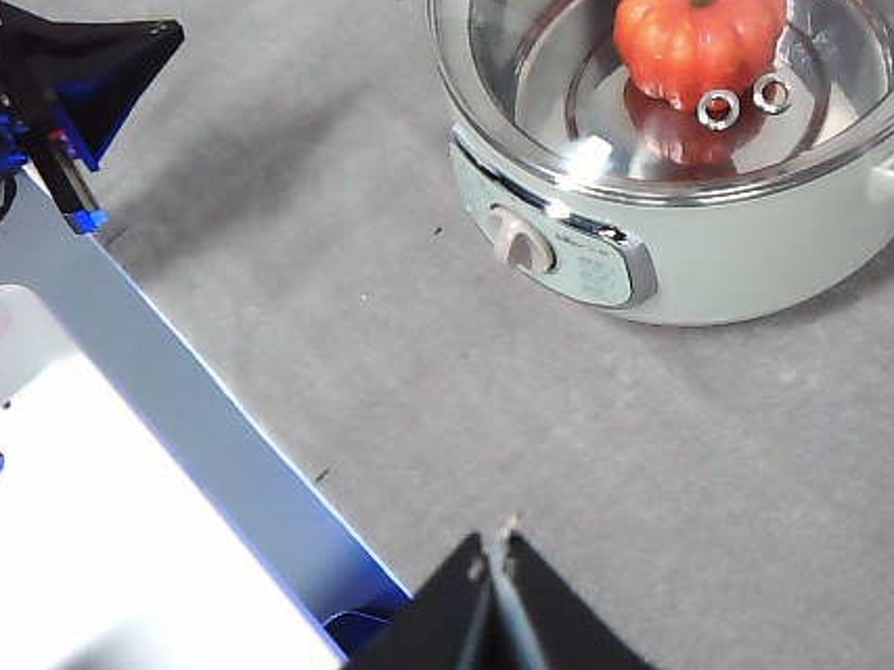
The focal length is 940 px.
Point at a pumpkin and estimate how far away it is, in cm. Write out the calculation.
Location: (694, 36)
Edges: (617, 48), (783, 21)
Apparent span = sqrt((783 - 617)^2 + (48 - 21)^2) = 168 px
Real span: about 8.0 cm
Depth = focal length * real span / apparent span = 940 * 8.0 / 168 = 44.8 cm
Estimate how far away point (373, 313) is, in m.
0.546
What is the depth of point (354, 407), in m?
0.526
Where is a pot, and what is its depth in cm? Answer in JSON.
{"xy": [725, 231], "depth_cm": 39.2}
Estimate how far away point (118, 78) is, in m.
0.472
